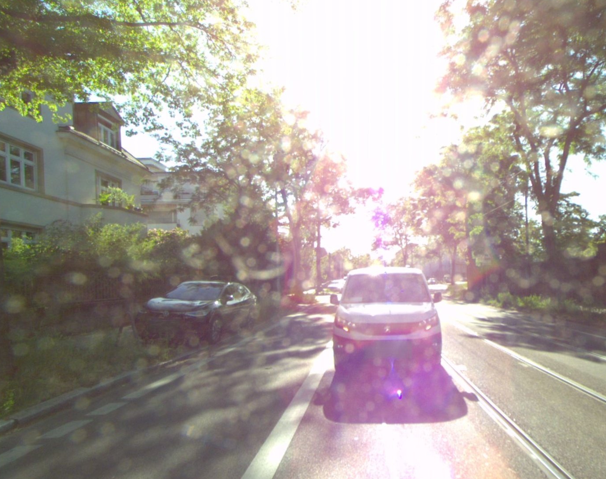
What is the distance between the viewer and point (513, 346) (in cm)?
851

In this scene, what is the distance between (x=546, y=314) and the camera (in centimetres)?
1355

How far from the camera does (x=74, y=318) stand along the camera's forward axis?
12617 millimetres

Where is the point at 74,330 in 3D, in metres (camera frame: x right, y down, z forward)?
(-6.09, 2.59, 12.58)

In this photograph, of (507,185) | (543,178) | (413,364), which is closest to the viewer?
(413,364)

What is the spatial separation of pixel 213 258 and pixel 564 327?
22523 millimetres

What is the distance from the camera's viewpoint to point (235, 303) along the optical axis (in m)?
12.4

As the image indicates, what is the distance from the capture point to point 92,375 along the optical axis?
7.28m

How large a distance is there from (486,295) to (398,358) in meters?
19.2

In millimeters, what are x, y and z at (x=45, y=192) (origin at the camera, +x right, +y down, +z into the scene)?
(-10075, -1777, 19439)

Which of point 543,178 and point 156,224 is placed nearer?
point 543,178

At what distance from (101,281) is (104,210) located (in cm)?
788

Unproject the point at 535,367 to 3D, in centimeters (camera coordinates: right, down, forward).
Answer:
(423, 231, 643)

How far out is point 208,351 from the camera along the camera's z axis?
10489mm

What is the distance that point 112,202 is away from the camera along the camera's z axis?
22.3 metres

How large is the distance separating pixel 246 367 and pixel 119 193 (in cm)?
1630

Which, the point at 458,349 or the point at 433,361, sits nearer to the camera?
the point at 433,361

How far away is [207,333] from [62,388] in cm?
395

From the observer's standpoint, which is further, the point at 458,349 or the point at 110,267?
the point at 110,267

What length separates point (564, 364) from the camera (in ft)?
21.5

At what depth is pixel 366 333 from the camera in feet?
19.0

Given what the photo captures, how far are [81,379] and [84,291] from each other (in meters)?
9.58

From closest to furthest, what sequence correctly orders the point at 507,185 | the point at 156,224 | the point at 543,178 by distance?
the point at 543,178
the point at 507,185
the point at 156,224
